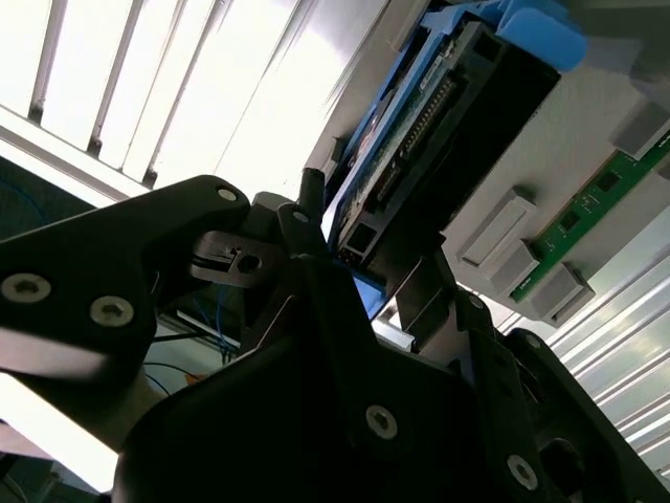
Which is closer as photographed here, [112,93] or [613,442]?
[613,442]

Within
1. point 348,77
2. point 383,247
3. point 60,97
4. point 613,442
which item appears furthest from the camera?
point 60,97

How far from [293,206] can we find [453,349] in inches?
2.31

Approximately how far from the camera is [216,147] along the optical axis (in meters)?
0.265

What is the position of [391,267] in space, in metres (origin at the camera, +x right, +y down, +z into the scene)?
(0.016, 0.005, 0.119)

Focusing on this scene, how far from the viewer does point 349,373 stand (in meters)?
0.069

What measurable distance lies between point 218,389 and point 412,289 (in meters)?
0.082

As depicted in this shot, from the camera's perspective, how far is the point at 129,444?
0.055 meters

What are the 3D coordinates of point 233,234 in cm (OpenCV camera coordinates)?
(-2.5, -0.4, 10.4)

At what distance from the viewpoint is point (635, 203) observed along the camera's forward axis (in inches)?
9.98

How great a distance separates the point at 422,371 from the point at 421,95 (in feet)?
0.235

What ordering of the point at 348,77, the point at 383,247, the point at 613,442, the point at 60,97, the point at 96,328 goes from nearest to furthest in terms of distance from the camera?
1. the point at 96,328
2. the point at 613,442
3. the point at 383,247
4. the point at 348,77
5. the point at 60,97

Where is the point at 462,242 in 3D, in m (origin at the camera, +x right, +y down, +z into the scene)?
(0.085, -0.004, 0.274)

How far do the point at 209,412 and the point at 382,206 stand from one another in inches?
2.65

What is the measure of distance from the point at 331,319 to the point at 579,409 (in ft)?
0.212

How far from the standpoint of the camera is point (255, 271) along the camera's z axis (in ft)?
0.368

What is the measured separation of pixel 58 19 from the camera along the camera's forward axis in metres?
0.234

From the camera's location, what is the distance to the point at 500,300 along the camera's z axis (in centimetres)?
29.6

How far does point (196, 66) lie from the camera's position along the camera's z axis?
9.50 inches

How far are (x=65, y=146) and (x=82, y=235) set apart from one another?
244 millimetres

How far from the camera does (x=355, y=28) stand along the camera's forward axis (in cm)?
22.4

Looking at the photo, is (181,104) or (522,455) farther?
(181,104)

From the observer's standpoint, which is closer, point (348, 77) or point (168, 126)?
point (348, 77)
